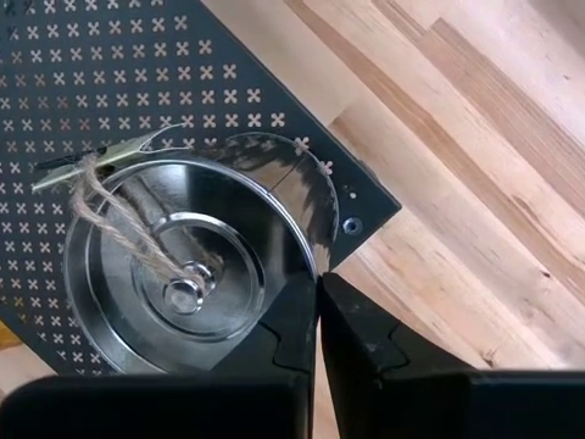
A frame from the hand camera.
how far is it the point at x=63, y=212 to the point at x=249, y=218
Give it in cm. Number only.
15.4
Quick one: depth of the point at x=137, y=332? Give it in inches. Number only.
5.0
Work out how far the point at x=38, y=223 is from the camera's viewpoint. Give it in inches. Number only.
8.6
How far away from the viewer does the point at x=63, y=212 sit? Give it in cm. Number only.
21.6
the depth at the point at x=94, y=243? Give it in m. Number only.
0.121
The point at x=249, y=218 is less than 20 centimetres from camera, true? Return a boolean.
True
